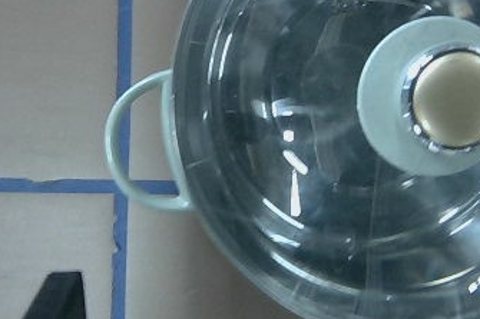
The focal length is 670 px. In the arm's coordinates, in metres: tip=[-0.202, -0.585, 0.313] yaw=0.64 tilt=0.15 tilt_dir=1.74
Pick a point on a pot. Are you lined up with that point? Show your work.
Pot: pixel (414, 95)
Going straight down, the gripper lands at: (233, 154)
Error right in the picture ≈ 0.066 m
Error up in the picture ≈ 0.043 m
Picture right, in the arm's axes = (cos(yaw), sin(yaw)) = (cos(0.64), sin(0.64)) = (0.802, 0.597)
Picture up, in the arm's axes = (-sin(yaw), cos(yaw)) = (-0.597, 0.802)
Move = error right × picture right + error up × picture up = 0.066 × (0.802, 0.597) + 0.043 × (-0.597, 0.802) = (0.027, 0.074) m
Goal = tip + move = (-0.202, -0.585) + (0.027, 0.074) = (-0.175, -0.511) m
Distance to move = √(0.027² + 0.074²) = 0.079 m
Lined up (within 0.02 m)? 0.079 ≥ 0.02, so no
